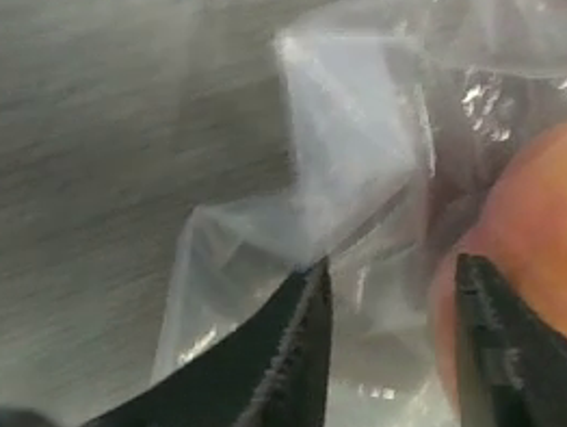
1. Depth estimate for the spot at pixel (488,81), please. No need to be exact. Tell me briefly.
About 16cm from the camera.
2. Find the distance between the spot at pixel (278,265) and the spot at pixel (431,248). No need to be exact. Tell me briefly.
Roughly 3cm in a straight line.
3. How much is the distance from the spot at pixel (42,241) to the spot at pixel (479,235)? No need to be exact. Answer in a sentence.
It comes to 7cm.
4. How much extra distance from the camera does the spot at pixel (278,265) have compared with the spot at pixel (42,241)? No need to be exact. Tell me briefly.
Approximately 3cm.
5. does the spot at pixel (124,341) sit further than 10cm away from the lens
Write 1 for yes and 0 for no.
1
